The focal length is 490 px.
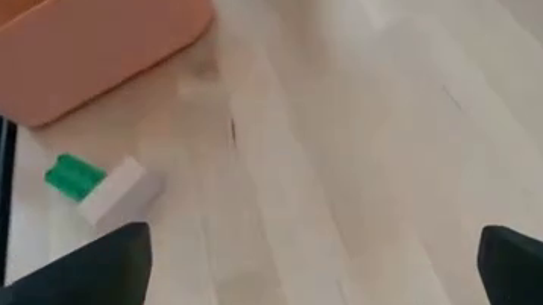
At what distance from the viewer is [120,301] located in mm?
96

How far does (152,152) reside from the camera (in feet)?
1.41

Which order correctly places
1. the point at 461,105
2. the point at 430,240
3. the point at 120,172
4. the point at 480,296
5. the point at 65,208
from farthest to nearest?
the point at 65,208 → the point at 120,172 → the point at 461,105 → the point at 430,240 → the point at 480,296

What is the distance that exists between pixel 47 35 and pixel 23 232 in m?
0.17

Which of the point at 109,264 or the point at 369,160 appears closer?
the point at 109,264

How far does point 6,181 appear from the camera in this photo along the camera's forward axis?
47.3 cm

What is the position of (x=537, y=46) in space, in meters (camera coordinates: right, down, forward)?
(0.193, -0.077, 0.360)

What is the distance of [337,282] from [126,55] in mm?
290

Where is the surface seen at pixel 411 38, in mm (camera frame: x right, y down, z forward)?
(114, -92, 403)

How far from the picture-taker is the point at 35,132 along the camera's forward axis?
1.637ft

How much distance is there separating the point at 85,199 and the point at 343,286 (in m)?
0.21

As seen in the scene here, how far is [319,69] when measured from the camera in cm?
41.8

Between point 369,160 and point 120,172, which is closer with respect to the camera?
point 369,160

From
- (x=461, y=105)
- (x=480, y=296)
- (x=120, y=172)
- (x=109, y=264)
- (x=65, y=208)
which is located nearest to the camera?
(x=109, y=264)

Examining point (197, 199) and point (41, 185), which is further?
point (41, 185)

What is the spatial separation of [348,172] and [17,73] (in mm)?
301

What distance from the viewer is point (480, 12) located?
0.39 meters

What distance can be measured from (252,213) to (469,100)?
6.91 inches

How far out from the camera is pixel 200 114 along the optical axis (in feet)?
1.43

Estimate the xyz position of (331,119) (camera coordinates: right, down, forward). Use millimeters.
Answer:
(46, -26, 384)

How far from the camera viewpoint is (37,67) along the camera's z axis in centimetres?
43.2

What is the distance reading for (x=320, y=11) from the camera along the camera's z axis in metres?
0.46

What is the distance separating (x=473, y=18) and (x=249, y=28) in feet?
0.66
